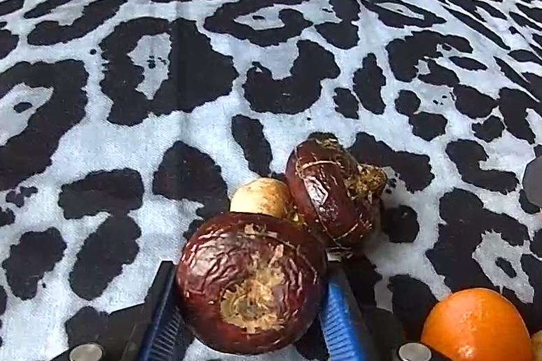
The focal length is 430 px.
> Tell me how wide the dark wrinkled fruit located at <249, 271> is. Answer in cm.
3.8 cm
> The dark wrinkled fruit located at <249, 271> from the paler orange fruit located at <475, 327>, distance? Answer in cm.
6.9 cm
